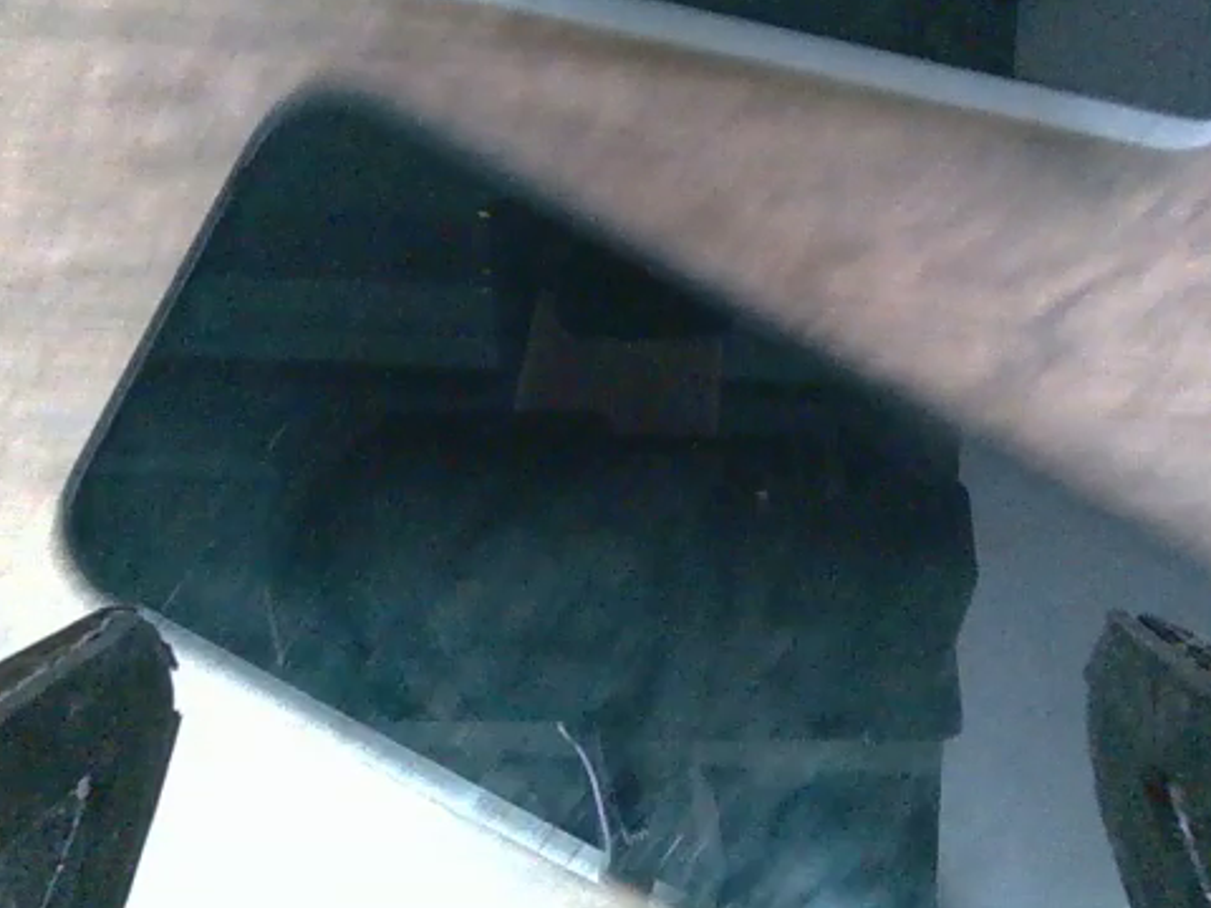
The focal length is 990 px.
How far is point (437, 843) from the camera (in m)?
0.129
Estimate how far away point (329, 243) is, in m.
0.121
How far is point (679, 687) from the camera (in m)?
0.128
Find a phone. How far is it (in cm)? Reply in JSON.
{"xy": [435, 450], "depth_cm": 12.4}
